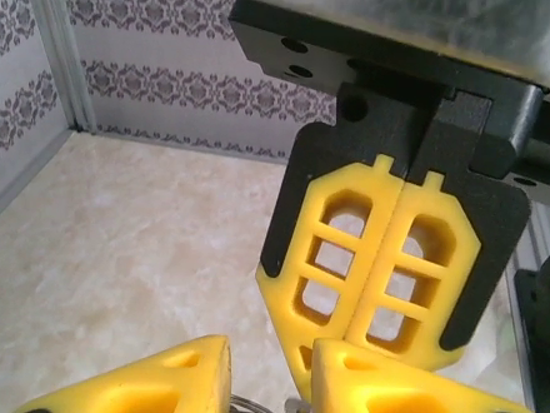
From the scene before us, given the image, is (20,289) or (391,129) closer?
(391,129)

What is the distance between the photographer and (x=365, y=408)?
0.068 metres

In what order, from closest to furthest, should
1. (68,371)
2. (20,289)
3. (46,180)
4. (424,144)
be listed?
(424,144), (68,371), (20,289), (46,180)

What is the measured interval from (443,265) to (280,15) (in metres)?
0.066

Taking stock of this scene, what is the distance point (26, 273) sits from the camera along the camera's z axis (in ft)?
2.065

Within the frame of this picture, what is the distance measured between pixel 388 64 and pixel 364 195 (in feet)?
0.095

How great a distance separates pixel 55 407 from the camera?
6.7 cm

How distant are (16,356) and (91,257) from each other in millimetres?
151

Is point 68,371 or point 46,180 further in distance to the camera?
point 46,180

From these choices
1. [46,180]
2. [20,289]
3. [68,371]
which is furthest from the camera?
[46,180]

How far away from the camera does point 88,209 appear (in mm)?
717

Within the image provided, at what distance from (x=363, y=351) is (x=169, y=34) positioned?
0.764 metres

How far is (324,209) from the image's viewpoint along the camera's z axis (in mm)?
116

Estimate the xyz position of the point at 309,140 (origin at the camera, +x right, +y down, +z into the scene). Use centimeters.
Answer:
(0.8, -1.5, 11.1)

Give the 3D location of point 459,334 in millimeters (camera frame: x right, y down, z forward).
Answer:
(41, 29, 112)

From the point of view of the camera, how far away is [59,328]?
1.875 ft

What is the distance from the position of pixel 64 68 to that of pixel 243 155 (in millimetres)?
344

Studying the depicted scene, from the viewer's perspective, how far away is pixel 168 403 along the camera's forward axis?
0.074 metres

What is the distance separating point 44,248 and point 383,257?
64.6 centimetres

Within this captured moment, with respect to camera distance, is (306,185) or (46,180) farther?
(46,180)

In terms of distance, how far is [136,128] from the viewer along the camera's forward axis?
0.912 metres

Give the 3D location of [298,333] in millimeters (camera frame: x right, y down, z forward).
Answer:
(6, 31, 121)

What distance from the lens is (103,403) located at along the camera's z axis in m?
0.070
